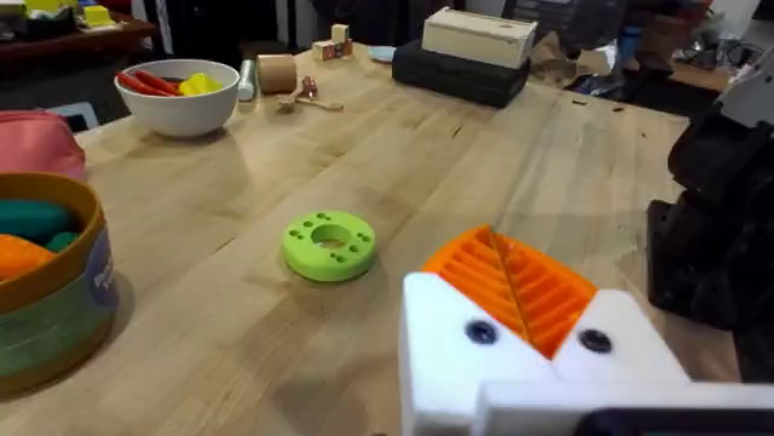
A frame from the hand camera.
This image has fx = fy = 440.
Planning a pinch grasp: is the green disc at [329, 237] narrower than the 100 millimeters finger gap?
Yes
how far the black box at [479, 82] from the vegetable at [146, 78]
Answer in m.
Close to 0.523 meters.
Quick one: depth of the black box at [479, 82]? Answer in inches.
I'd say 30.5 inches.
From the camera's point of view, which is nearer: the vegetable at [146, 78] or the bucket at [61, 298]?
The bucket is closest.
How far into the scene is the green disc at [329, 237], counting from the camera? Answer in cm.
44.0 centimeters from the camera.
